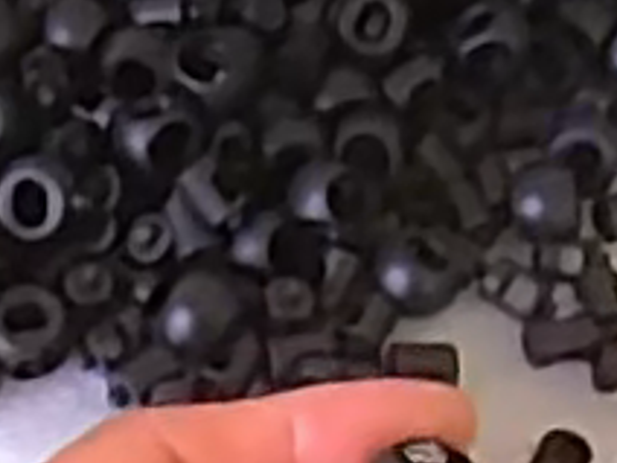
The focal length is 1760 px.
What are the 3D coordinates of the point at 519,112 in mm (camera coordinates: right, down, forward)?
(45, -26, 389)

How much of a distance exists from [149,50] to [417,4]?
0.214ft

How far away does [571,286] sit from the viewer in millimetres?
360

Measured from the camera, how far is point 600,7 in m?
0.396

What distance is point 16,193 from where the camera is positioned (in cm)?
32.9

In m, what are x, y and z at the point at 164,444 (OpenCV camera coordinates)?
(-0.021, 0.031, 0.253)

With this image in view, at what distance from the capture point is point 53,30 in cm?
35.8

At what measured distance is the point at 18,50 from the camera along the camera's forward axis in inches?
13.89

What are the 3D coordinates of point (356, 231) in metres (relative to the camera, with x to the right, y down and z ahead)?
(0.009, 0.000, 0.344)

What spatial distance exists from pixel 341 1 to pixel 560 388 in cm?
9.2

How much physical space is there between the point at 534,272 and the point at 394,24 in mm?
59

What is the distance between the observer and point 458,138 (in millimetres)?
375

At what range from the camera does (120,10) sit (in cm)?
36.3

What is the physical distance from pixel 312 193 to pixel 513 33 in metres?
0.064

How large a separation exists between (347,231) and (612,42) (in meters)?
0.088

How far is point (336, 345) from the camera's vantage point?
33.9 cm

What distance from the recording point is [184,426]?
256mm
